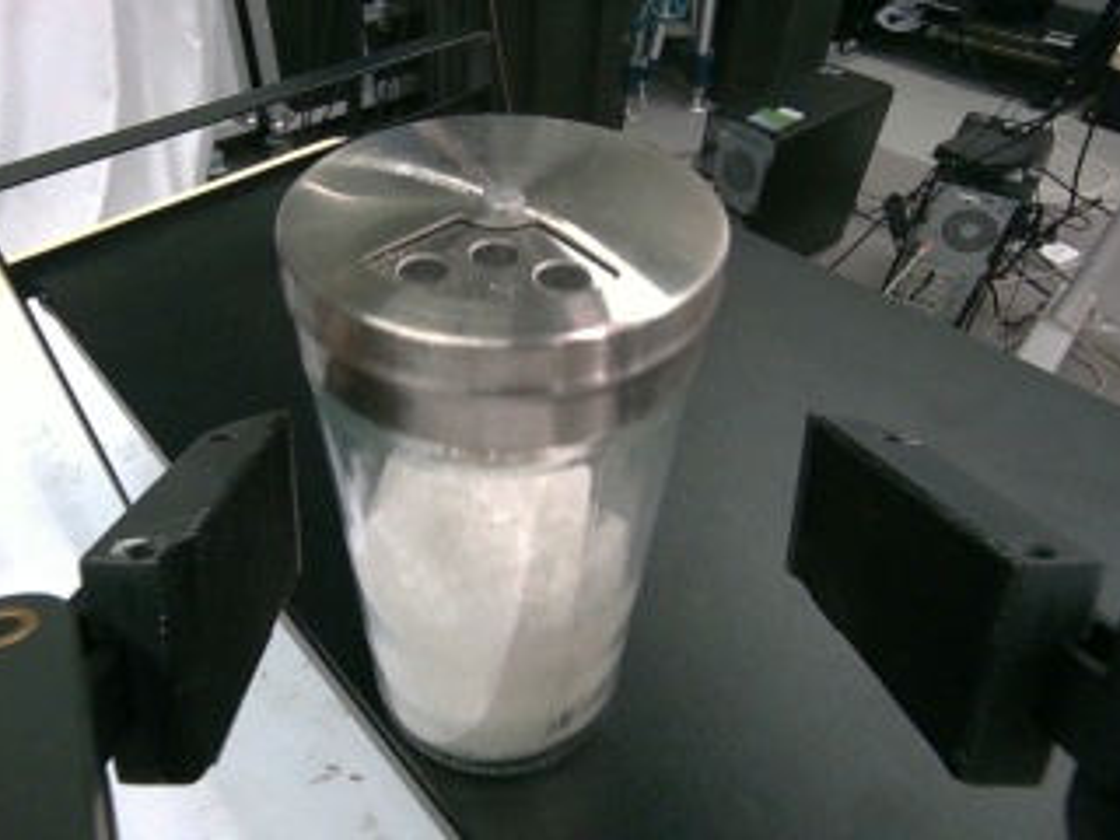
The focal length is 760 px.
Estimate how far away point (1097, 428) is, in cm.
19.7
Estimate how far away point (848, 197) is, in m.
1.700
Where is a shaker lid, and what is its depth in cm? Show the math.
Location: (505, 243)
Edges: (281, 255), (726, 255)
Apparent size = 726 - 281 = 445 px
Physical size ~ 4.4 cm
Depth = focal length * physical size / apparent size = 760 * 4.4 / 445 = 7.5 cm
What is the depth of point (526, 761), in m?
0.135
